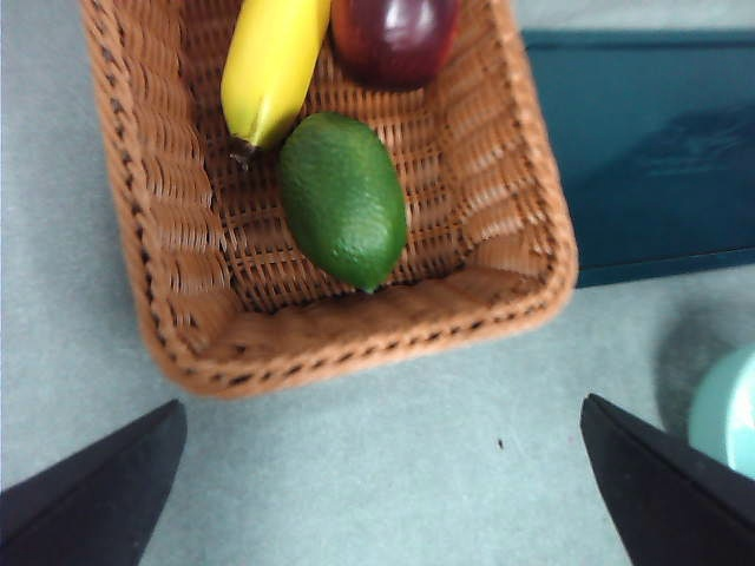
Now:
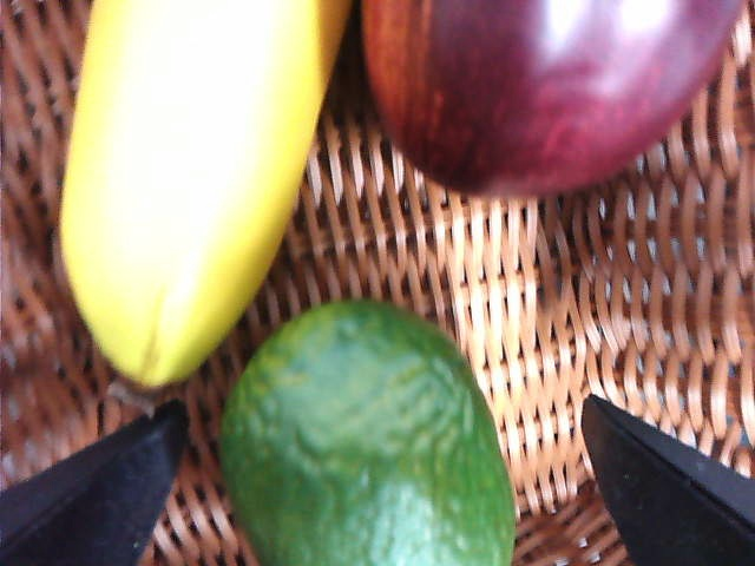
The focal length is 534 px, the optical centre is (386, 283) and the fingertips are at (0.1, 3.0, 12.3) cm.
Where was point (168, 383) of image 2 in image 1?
[258, 145]
